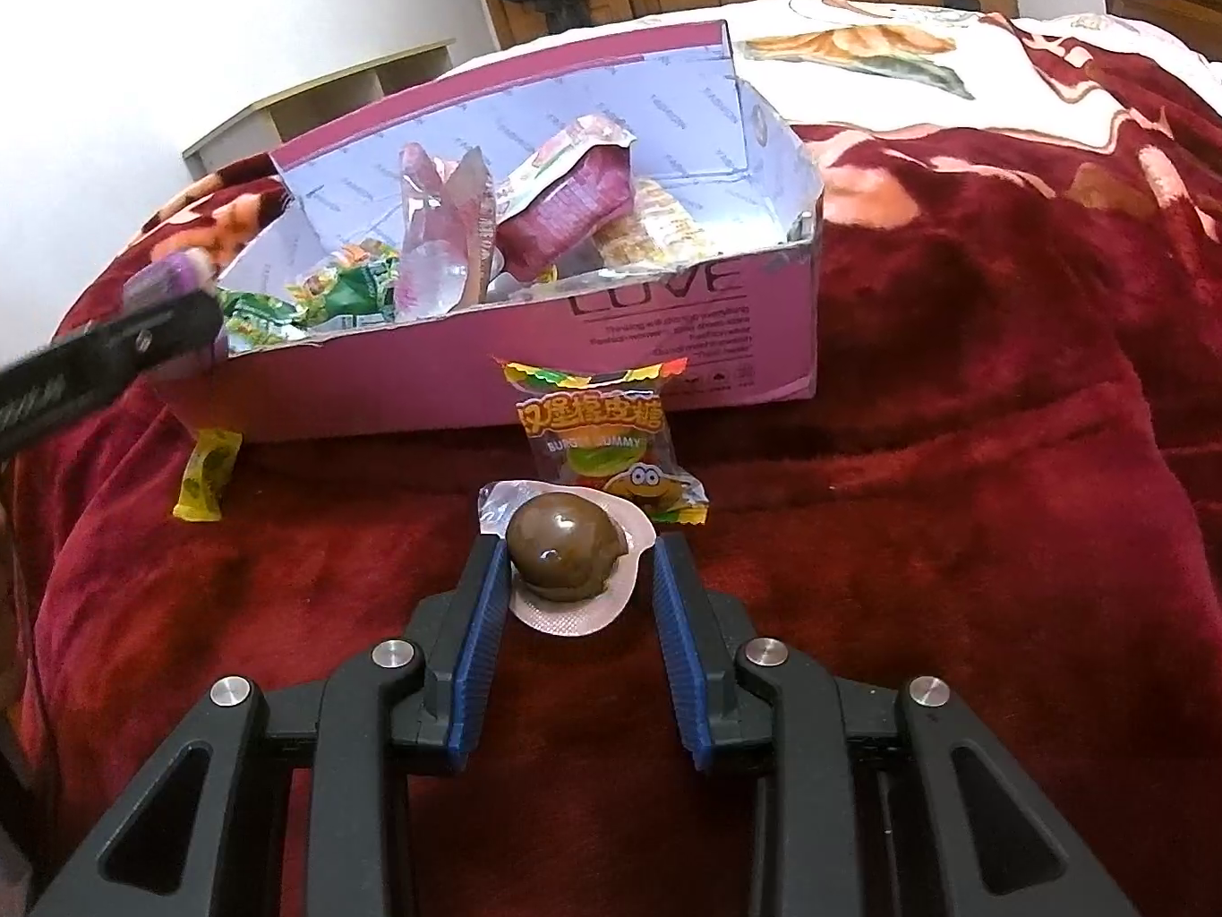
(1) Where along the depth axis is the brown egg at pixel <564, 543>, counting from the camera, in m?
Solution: 0.112 m
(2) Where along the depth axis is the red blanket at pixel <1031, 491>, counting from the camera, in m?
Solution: 0.097 m
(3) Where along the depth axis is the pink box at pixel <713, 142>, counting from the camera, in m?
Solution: 0.251 m
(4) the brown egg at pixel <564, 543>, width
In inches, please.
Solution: 1.0 in
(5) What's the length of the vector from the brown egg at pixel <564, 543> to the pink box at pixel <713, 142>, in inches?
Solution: 8.8 in
